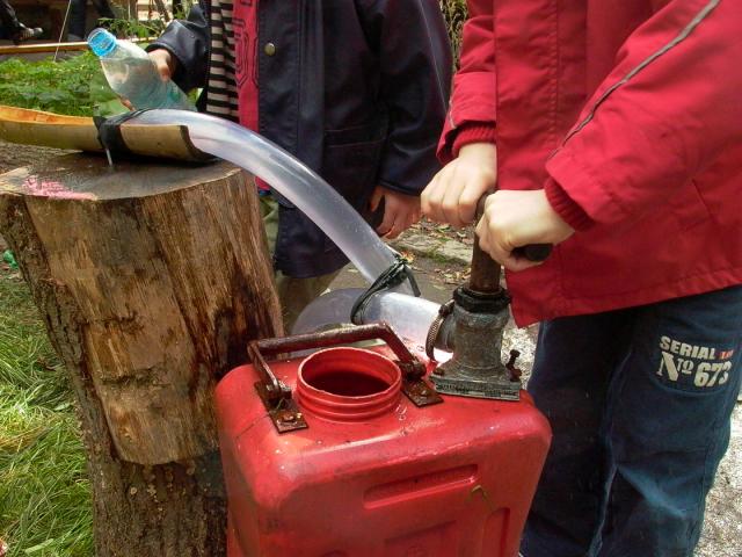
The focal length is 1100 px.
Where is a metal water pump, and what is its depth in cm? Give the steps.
Location: (479, 331)
Edge pixels: (465, 396), (484, 199)
Size in the image = √((484 − 465)² + (396 − 199)²) = 198 px
Real size ≈ 20.0 cm
Depth = focal length × real size / size in the image = 1100 × 20.0 / 198 = 111.1 cm
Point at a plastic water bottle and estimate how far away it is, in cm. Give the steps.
Location: (135, 73)
Edge pixels: (88, 35), (195, 109)
Size in the image = √((195 − 88)² + (109 − 35)²) = 130 px
Real size ≈ 18.8 cm
Depth = focal length × real size / size in the image = 1100 × 18.8 / 130 = 159.1 cm
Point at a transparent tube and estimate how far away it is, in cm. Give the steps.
Location: (286, 185)
Edge pixels: (150, 110), (409, 289)
Size in the image = √((409 − 150)² + (289 − 110)²) = 315 px
Real size ≈ 38.3 cm
Depth = focal length × real size / size in the image = 1100 × 38.3 / 315 = 133.7 cm
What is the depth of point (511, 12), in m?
1.129
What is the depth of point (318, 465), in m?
1.009
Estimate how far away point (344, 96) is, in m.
1.542
